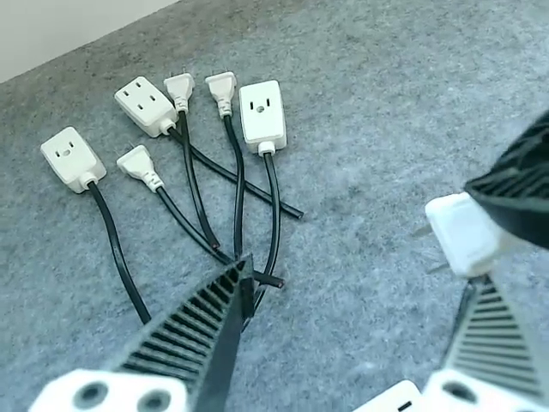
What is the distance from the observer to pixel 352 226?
242mm

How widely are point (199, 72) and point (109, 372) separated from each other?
1.027ft

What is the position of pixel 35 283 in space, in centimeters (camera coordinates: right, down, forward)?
(-15.9, 5.1, 25.9)

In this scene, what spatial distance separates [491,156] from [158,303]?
0.755 feet

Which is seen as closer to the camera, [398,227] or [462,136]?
[398,227]

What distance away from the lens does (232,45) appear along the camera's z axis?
0.360 meters

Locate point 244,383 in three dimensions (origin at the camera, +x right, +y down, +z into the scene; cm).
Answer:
(-1.5, 9.2, 20.4)

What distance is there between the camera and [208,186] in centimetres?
27.7

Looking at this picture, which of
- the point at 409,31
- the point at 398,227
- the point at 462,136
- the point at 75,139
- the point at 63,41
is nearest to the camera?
the point at 398,227

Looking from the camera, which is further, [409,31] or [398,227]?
[409,31]

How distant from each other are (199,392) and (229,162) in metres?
0.219

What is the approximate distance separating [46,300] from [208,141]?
155 mm

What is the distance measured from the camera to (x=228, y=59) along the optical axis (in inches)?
13.80

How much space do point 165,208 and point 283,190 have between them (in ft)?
0.277

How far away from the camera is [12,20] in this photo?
1.162 ft

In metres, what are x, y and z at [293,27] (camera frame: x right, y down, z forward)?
(0.018, -0.166, 0.361)

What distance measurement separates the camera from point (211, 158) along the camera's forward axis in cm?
29.0

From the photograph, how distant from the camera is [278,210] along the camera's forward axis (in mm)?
248

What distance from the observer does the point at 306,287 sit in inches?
8.89

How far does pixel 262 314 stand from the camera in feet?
0.728

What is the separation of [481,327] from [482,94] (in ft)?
0.794

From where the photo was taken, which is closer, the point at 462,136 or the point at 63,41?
the point at 462,136

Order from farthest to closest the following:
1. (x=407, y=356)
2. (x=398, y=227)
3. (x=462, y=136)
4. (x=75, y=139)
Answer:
(x=75, y=139), (x=462, y=136), (x=398, y=227), (x=407, y=356)
